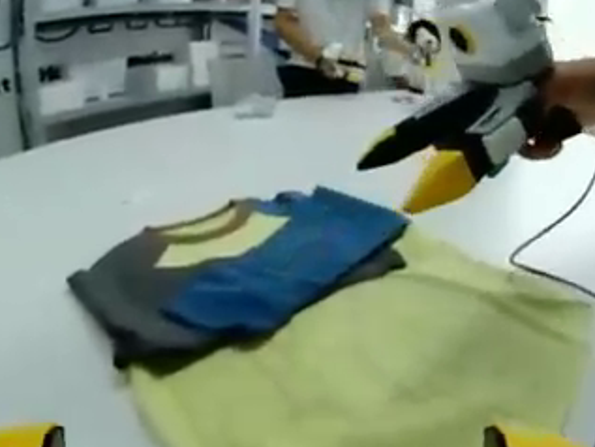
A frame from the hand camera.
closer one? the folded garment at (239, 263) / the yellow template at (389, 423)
yellow template
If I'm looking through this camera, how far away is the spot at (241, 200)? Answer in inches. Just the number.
20.6
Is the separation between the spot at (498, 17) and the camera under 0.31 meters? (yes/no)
Yes.
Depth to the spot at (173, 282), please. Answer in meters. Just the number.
0.342
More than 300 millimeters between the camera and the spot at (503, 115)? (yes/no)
No.
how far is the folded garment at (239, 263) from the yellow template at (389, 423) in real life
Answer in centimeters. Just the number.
21.3
